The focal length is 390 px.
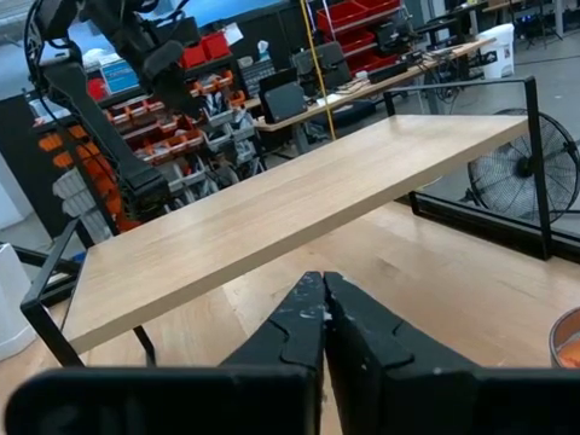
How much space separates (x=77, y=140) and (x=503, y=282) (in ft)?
8.40

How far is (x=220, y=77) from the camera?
7.587 ft

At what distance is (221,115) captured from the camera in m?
2.29

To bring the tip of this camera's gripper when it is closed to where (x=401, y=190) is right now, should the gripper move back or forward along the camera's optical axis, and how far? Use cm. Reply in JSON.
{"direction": "forward", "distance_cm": 19.5}

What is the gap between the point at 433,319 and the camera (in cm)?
36.5

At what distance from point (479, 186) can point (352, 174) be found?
184.3cm

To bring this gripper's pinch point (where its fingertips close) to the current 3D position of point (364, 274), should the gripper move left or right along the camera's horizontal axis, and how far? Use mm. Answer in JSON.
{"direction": "right", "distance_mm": 80}

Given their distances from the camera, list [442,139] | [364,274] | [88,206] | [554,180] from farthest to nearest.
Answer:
[88,206] > [554,180] > [364,274] > [442,139]

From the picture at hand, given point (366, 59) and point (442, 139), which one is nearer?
point (442, 139)

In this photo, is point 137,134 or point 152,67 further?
point 137,134

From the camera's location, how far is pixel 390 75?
2.67 m

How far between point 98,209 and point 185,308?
2.42 meters

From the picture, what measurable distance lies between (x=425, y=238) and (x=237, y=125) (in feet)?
6.61

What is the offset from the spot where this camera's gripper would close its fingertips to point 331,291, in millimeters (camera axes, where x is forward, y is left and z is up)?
(-20, -1, 2)

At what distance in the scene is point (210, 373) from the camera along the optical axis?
0.112 ft

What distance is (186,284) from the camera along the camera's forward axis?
0.843ft

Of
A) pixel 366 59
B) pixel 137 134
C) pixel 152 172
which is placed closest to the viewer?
pixel 152 172

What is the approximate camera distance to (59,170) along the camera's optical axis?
2.82 metres

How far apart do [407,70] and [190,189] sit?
1640 mm

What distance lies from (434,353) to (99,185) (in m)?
2.84

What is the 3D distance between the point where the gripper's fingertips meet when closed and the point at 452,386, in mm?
70

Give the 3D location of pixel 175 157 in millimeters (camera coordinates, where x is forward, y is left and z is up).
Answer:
(2337, 691, 360)

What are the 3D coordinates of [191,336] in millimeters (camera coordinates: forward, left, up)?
(469, 120, -145)

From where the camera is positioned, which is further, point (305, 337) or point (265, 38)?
point (265, 38)

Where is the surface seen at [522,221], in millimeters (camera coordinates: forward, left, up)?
(425, -251, -5)

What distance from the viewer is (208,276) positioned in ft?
0.85

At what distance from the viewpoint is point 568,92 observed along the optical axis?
3.48 metres
